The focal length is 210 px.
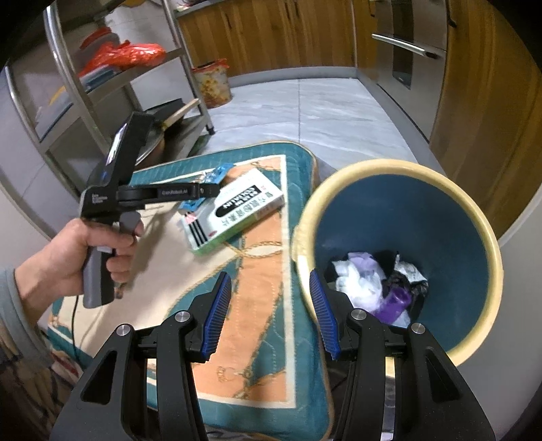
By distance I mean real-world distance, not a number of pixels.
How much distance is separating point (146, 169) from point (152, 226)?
0.18 metres

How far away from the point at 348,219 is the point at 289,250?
0.374 feet

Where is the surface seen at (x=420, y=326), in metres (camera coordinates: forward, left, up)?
(0.061, -0.061, -0.042)

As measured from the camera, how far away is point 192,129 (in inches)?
29.13

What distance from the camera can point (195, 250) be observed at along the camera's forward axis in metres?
0.23

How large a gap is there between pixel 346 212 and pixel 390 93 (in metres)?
0.84

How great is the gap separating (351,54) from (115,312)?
5.684ft

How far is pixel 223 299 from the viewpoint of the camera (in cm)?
9.6

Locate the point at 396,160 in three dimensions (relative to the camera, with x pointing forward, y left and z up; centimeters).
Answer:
(23.6, -16.9, 8.5)

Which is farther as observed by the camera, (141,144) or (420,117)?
(420,117)

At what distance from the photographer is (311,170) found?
1.111ft

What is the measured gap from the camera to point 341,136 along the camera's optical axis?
2.398ft

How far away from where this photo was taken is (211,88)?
3.394ft

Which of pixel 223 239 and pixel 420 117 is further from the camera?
pixel 420 117

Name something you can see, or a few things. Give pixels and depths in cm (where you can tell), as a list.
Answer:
- oven (407, 51)
- yellow-rimmed blue bin (390, 166): 23.6 cm
- steel shelf rack (103, 88)
- box (237, 210): 24.6 cm
- floral bag (212, 85): 101.6 cm

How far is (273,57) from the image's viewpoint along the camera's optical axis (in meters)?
1.13

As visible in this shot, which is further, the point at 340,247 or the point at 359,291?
the point at 340,247

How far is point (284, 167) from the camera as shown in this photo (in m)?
0.30
